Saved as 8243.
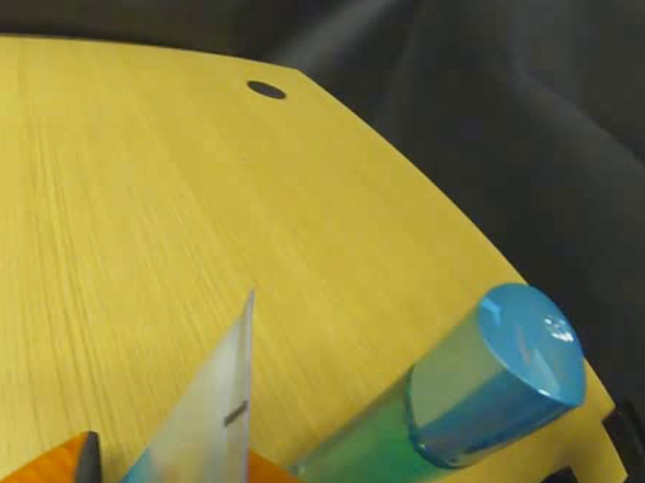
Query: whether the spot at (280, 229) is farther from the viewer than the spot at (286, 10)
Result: No.
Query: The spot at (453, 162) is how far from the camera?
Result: I'd say 825 mm.
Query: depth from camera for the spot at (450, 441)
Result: About 111 mm.
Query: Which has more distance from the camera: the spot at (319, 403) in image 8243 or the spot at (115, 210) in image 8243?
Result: The spot at (115, 210) in image 8243, I'd say.
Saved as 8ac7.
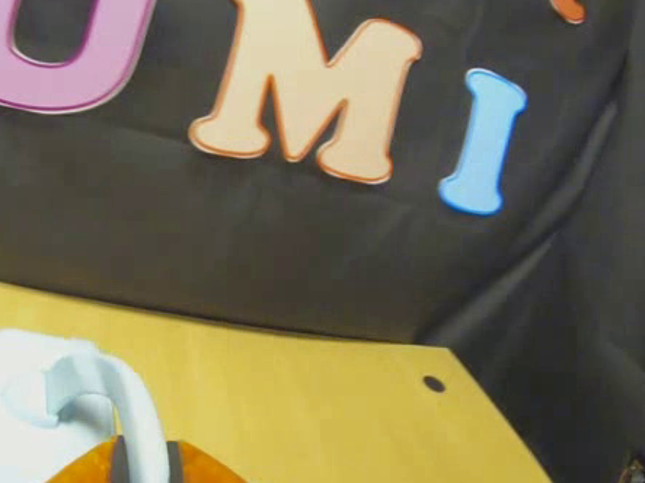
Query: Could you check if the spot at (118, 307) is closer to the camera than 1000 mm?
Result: Yes.
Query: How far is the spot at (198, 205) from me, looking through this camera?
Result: Estimated at 654 mm.
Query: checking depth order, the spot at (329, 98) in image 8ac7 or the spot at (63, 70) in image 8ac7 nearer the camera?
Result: The spot at (63, 70) in image 8ac7 is closer to the camera.
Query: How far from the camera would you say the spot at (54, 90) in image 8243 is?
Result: Close to 356 mm.
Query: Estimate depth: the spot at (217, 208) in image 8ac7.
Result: Looks like 668 mm.
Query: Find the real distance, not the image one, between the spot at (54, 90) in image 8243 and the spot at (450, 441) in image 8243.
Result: The distance is about 428 mm.
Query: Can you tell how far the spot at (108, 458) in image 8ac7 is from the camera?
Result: The spot at (108, 458) in image 8ac7 sits about 106 mm away.
